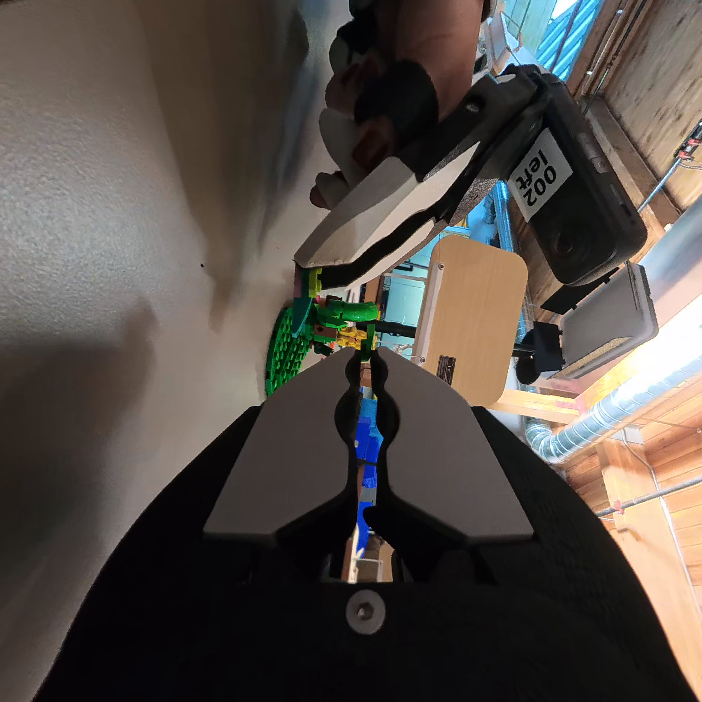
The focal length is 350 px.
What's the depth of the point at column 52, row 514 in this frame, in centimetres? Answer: 7.2 centimetres
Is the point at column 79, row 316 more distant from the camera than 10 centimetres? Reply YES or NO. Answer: NO
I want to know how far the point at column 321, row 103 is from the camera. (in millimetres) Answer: 225 millimetres
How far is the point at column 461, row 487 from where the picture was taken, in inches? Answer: 2.8 inches
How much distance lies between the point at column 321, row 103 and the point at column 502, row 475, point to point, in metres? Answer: 0.241 metres
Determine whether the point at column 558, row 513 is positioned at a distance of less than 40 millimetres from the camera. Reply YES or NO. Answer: NO
